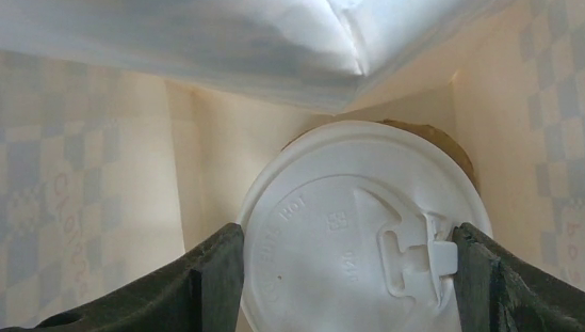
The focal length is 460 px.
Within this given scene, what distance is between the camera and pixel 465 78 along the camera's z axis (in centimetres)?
23.2

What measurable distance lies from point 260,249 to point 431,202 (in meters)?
0.057

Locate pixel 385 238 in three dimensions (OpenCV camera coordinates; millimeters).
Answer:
(30, 23, 145)

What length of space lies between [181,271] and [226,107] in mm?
168

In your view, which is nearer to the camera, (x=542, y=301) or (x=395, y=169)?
(x=542, y=301)

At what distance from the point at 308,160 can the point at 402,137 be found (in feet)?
0.101

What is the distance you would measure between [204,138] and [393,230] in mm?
149

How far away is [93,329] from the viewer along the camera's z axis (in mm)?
71

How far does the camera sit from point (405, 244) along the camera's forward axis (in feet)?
0.471

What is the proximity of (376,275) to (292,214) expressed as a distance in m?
0.033

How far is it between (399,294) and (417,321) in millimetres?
11

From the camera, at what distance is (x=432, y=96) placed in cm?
24.9

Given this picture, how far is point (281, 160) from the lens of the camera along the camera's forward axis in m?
0.151

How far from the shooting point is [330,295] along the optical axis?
0.148 m

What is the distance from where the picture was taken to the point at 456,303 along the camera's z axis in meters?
0.134

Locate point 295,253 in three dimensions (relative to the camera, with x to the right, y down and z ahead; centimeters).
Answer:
(0.1, 2.8, 14.9)

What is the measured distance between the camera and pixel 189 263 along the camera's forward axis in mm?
110

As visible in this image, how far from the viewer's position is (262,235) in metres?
0.150

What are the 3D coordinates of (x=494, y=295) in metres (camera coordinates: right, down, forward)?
(0.045, 0.029, 0.096)
